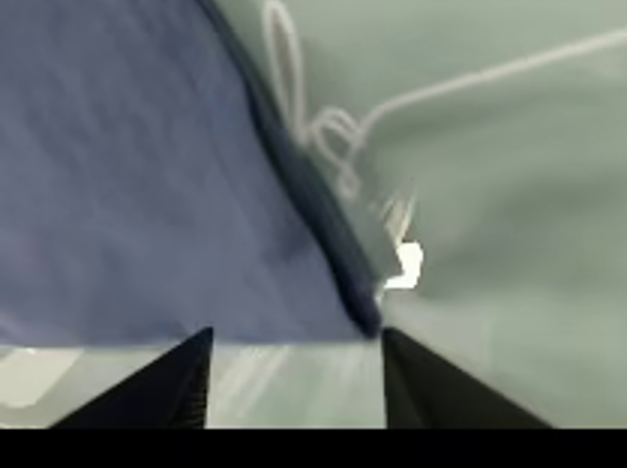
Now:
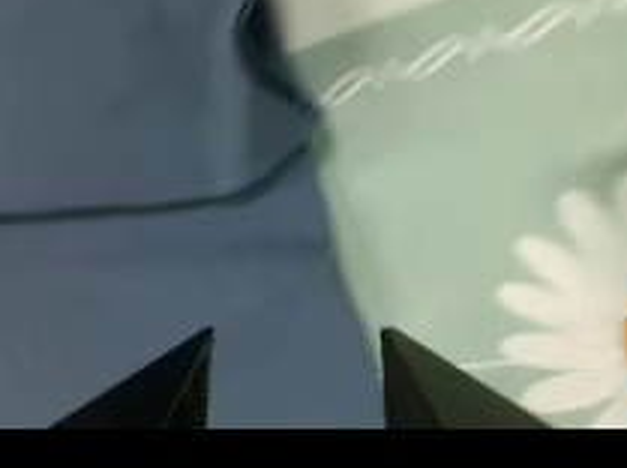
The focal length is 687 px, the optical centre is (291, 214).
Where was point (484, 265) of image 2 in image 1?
out of view
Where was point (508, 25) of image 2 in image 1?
out of view
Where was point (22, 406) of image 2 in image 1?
out of view
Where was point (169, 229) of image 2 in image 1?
out of view
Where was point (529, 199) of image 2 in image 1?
out of view
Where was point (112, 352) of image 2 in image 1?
out of view
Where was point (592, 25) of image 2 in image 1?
out of view
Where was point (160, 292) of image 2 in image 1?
[17, 40]
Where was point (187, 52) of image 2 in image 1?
out of view
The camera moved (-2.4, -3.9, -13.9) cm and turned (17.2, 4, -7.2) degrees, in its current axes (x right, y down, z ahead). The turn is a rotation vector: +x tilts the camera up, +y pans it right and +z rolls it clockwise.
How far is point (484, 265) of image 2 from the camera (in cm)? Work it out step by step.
In image 1: out of view, so can't triangulate
Depth ≈ 25.4 cm
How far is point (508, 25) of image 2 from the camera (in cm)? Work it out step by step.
In image 1: out of view, so can't triangulate
Depth ≈ 22.8 cm
